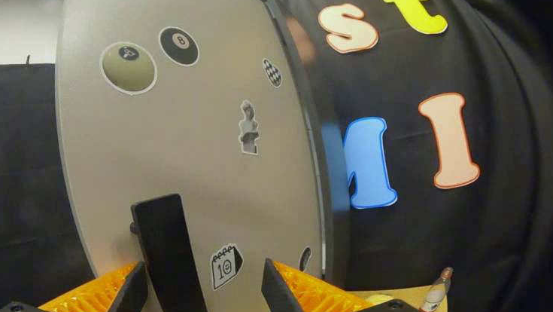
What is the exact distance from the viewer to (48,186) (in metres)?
0.683

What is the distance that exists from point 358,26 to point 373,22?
0.189 feet

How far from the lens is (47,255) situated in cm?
57.1

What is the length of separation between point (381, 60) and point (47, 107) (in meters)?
1.340

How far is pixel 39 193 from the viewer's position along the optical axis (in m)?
0.630

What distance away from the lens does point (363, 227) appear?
0.721 m

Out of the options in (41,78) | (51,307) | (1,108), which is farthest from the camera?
(41,78)

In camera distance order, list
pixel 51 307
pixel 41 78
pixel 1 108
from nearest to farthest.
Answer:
pixel 51 307 < pixel 1 108 < pixel 41 78

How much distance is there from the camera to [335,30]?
2.336ft

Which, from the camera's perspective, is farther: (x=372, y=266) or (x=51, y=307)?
(x=372, y=266)

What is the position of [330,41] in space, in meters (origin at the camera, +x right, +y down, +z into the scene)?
(0.205, -0.427, 0.726)

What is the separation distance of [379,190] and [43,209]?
1.234m

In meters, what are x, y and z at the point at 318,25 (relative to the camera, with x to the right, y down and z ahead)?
(0.180, -0.509, 0.737)

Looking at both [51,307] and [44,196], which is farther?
[44,196]

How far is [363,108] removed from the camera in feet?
2.320

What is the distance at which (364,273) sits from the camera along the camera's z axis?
28.08 inches

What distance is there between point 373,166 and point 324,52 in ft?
1.425

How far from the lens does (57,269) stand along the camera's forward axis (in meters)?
0.594

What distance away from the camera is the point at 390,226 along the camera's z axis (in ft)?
2.242

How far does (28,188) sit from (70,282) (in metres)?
0.508

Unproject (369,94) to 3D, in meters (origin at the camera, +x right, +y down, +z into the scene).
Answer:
(0.293, -0.209, 0.693)

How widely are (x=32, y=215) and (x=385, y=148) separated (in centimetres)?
127.9
